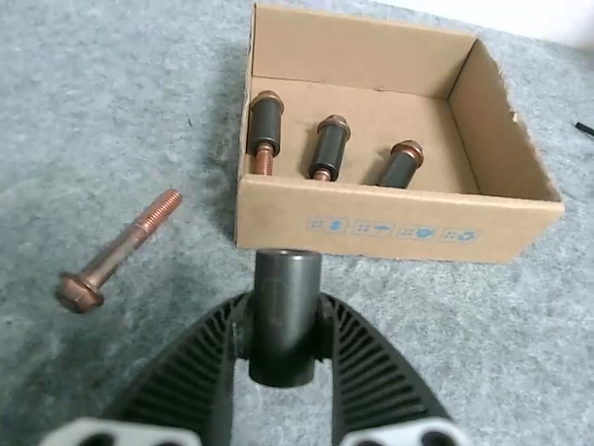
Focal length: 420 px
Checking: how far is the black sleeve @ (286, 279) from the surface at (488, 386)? 0.131 metres
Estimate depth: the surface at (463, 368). 0.193 metres
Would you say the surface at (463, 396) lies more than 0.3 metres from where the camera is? nope
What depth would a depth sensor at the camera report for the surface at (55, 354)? 0.167 metres
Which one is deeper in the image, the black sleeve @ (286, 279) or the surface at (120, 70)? the surface at (120, 70)
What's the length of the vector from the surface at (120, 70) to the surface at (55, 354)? 0.189 metres
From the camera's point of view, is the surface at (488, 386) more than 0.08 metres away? yep
